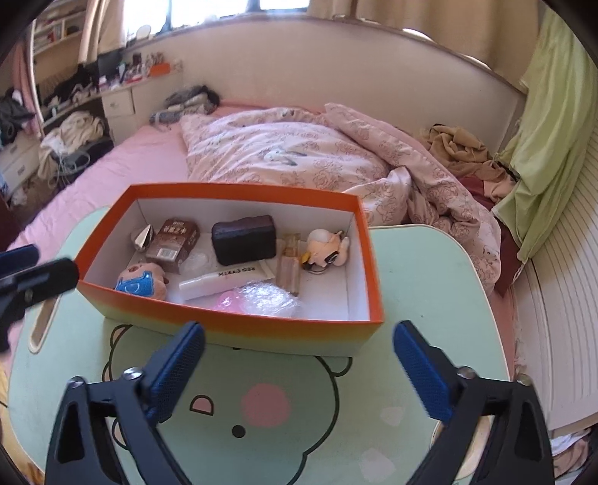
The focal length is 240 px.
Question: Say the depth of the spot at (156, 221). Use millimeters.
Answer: 238

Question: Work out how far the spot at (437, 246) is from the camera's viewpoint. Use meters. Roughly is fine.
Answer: 0.27

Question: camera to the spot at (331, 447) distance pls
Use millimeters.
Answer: 121

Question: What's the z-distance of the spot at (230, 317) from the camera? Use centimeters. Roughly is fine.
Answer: 13

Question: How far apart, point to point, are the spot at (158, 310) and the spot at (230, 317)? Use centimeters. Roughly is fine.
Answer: 5

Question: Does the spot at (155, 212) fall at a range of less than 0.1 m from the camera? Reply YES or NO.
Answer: NO.

